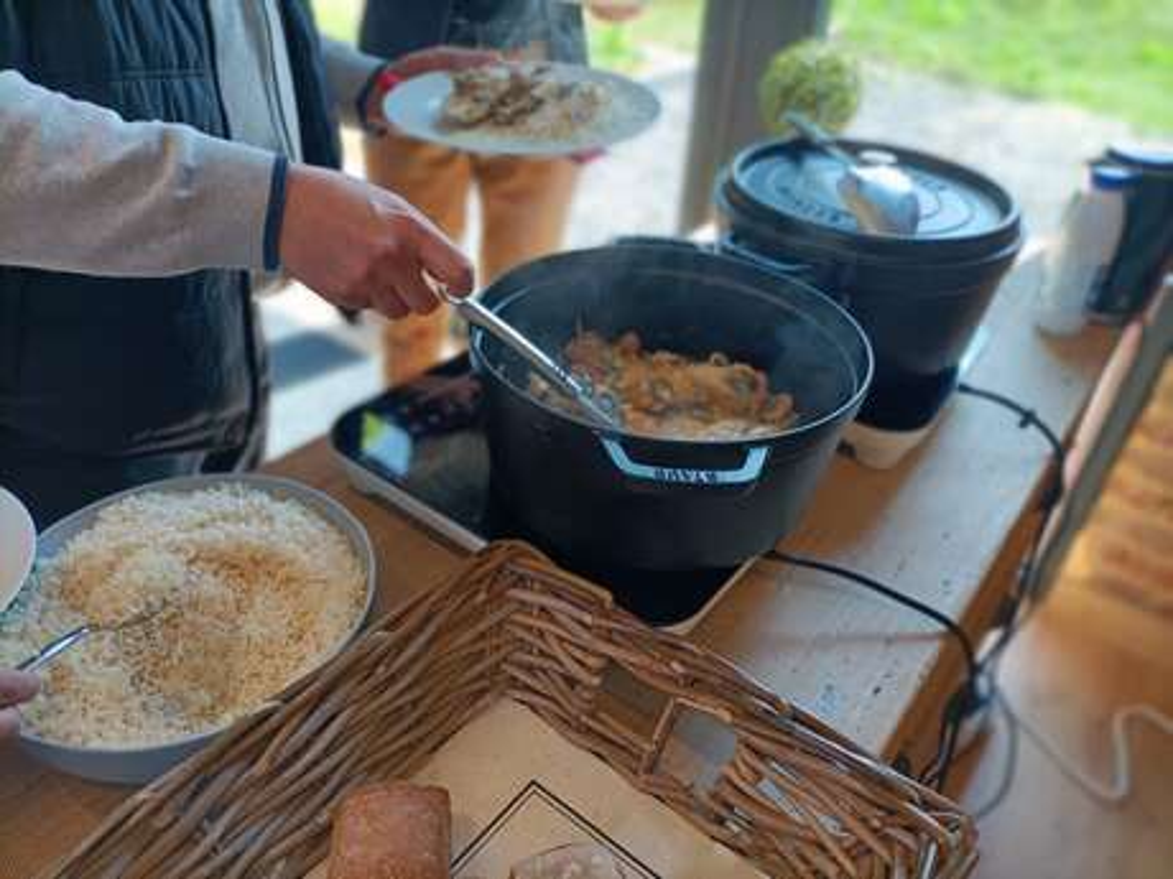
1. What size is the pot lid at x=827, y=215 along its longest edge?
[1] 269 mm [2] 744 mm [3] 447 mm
1
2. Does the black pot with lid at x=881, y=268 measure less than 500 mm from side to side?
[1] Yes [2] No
1
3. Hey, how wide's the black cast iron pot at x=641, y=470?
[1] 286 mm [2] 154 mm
1
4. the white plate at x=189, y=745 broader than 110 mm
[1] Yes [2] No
1
